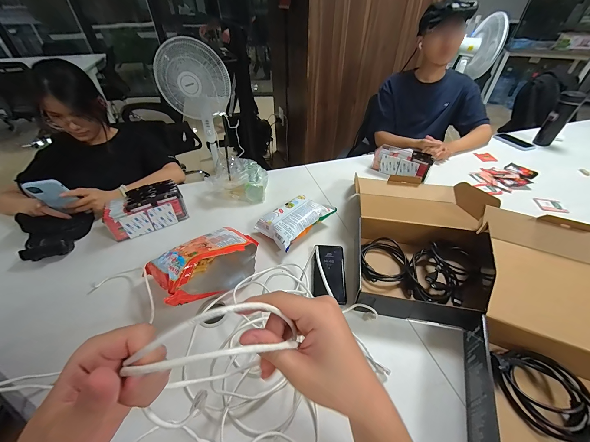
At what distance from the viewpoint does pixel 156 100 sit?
2.08 meters

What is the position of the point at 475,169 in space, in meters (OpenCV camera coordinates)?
(0.719, -0.204, 0.986)

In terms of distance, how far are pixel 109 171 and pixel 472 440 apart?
1370mm

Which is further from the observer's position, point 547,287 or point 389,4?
point 389,4

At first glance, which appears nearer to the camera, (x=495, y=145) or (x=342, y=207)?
(x=342, y=207)

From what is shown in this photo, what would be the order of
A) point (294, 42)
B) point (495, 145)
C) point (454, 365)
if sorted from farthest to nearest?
point (294, 42) > point (495, 145) > point (454, 365)

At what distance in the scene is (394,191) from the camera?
867 millimetres

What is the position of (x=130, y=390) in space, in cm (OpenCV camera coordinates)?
(-11.5, 11.8, 17.3)

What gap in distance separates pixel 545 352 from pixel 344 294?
362mm

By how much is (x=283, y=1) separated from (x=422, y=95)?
3.604ft

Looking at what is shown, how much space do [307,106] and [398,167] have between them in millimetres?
1020

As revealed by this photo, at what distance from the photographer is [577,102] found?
1.01m

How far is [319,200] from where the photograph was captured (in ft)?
2.75

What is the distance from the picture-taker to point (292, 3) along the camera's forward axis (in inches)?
56.63

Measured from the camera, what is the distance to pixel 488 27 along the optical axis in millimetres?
1824

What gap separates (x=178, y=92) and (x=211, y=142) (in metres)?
0.38

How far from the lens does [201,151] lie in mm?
2545

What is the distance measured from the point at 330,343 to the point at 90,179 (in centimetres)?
122.0

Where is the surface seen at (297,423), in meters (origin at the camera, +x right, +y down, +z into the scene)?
(0.005, 0.342, 0.418)

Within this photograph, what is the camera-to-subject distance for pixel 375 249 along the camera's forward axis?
68.7 centimetres

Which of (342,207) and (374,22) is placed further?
(374,22)

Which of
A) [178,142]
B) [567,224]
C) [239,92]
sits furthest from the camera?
[239,92]

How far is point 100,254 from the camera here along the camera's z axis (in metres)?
0.68
